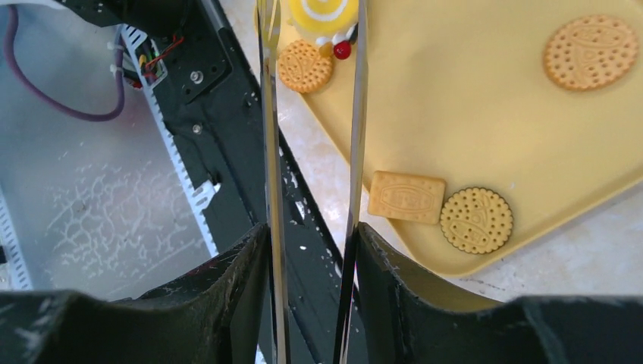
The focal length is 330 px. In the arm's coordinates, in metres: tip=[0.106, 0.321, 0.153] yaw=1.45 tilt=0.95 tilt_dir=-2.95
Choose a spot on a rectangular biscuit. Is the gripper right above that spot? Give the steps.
Rectangular biscuit: pixel (407, 195)
Where the gripper would land: (373, 213)
Gap right in the image ≈ 0.025 m
Gap up in the image ≈ 0.014 m
Image right, in the arm's axes = (cos(yaw), sin(yaw)) = (cos(1.45), sin(1.45)) = (0.121, 0.993)
Image up, in the arm's axes = (-sin(yaw), cos(yaw)) = (-0.993, 0.121)
Move = gap right * image right + gap up * image up = 0.025 * (0.121, 0.993) + 0.014 * (-0.993, 0.121) = (-0.011, 0.027) m
Target = tip + move = (0.106, 0.321) + (-0.011, 0.027) = (0.095, 0.348) m
Distance to move = sqrt((-0.011)^2 + 0.027^2) = 0.029 m
Lined up (within 0.02 m)? 0.029 >= 0.02, so no
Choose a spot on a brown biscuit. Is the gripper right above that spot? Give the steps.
Brown biscuit: pixel (592, 45)
Where the gripper would land: (373, 213)
Gap right in the image ≈ 0.143 m
Gap up in the image ≈ 0.112 m
Image right, in the arm's axes = (cos(yaw), sin(yaw)) = (cos(1.45), sin(1.45)) = (0.121, 0.993)
Image up, in the arm's axes = (-sin(yaw), cos(yaw)) = (-0.993, 0.121)
Move = gap right * image right + gap up * image up = 0.143 * (0.121, 0.993) + 0.112 * (-0.993, 0.121) = (-0.094, 0.156) m
Target = tip + move = (0.106, 0.321) + (-0.094, 0.156) = (0.012, 0.477) m
Distance to move = sqrt((-0.094)^2 + 0.156^2) = 0.182 m
Lined up (within 0.02 m)? 0.182 >= 0.02, so no
